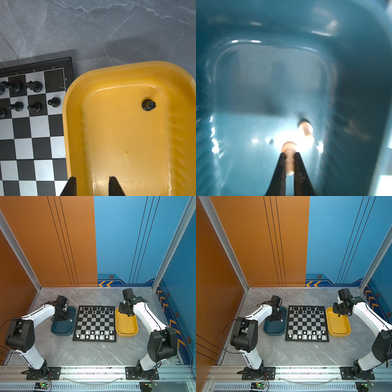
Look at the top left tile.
the yellow tray at pixel <132, 149> lateral side: Right.
tool tip to the yellow tray at pixel <132, 149> along axis: 10.5cm.
